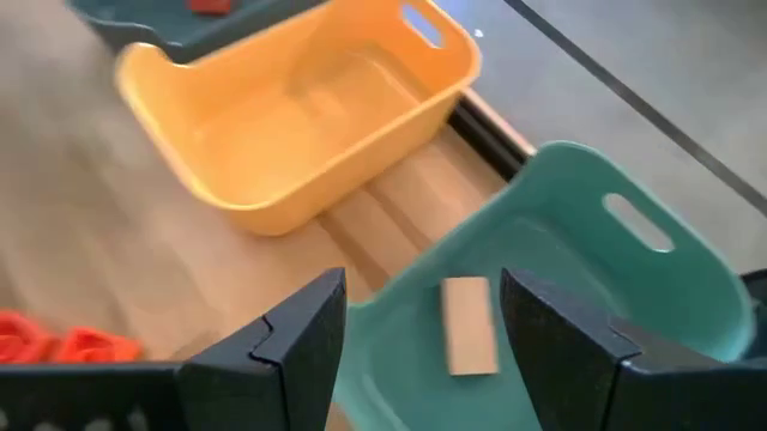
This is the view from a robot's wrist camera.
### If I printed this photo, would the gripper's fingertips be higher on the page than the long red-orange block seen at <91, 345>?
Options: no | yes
yes

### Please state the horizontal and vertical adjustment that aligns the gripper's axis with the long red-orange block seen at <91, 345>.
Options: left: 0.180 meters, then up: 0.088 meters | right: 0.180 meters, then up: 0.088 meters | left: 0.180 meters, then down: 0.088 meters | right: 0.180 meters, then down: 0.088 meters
left: 0.180 meters, then down: 0.088 meters

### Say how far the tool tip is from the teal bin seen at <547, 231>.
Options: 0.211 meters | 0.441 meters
0.211 meters

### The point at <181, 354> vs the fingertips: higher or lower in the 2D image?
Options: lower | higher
lower

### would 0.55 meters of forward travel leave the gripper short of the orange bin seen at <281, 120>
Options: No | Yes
No

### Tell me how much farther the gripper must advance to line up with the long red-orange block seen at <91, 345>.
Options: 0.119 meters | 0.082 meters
0.082 meters

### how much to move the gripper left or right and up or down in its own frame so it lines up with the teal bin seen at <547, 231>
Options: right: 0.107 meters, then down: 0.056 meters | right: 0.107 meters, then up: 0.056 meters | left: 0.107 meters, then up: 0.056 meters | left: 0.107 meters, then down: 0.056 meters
right: 0.107 meters, then down: 0.056 meters

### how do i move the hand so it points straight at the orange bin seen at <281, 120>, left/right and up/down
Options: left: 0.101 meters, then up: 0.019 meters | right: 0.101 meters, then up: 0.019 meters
left: 0.101 meters, then up: 0.019 meters

